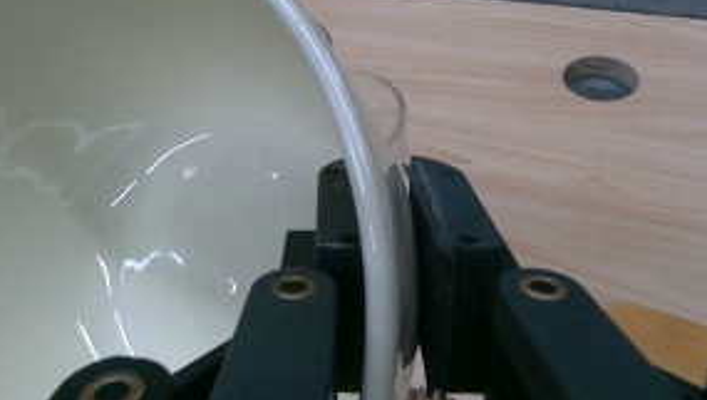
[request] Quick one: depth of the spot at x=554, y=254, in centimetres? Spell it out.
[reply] Thirty centimetres
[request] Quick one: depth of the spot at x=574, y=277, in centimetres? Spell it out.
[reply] Twenty-nine centimetres
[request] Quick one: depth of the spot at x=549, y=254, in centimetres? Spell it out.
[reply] Thirty centimetres
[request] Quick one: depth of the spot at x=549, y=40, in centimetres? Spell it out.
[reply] Forty-one centimetres
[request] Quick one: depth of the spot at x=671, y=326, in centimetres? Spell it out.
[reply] Twenty-six centimetres
